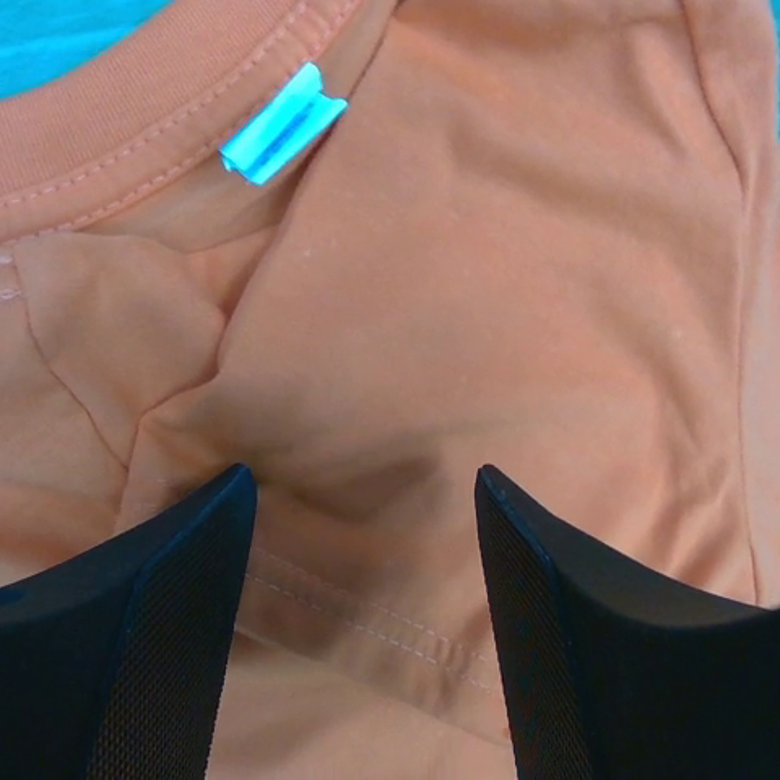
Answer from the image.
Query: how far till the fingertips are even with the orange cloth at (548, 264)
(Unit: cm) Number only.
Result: 5.1
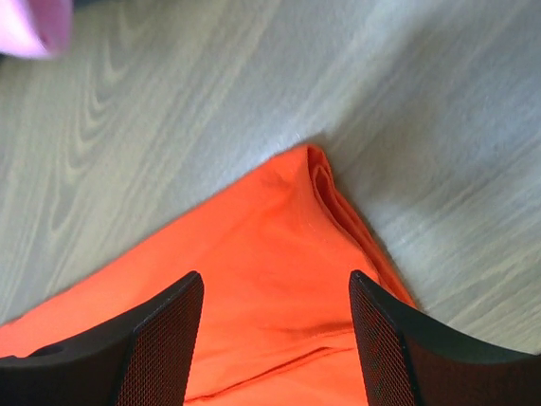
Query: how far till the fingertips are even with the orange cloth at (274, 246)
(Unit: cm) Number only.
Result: 4.2
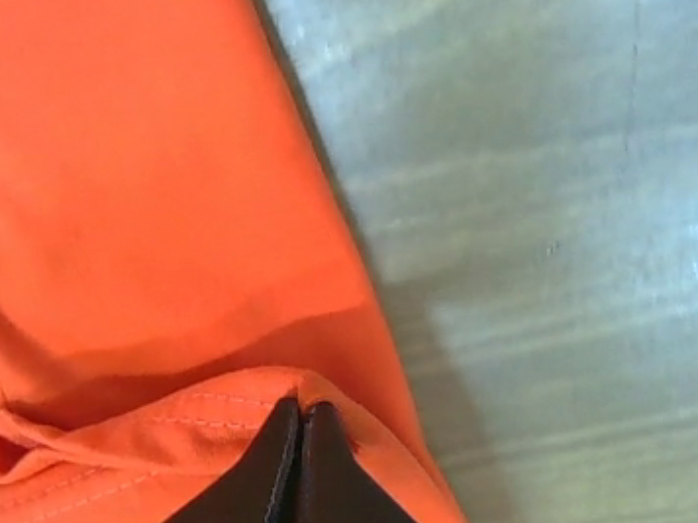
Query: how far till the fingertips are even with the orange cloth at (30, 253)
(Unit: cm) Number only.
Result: 4.8
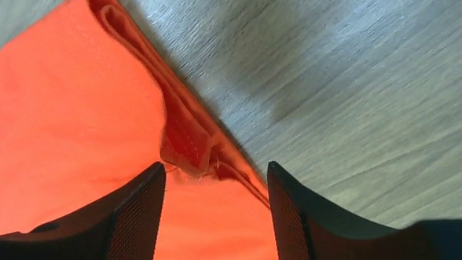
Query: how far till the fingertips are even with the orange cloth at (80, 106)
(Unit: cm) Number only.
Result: 4.0
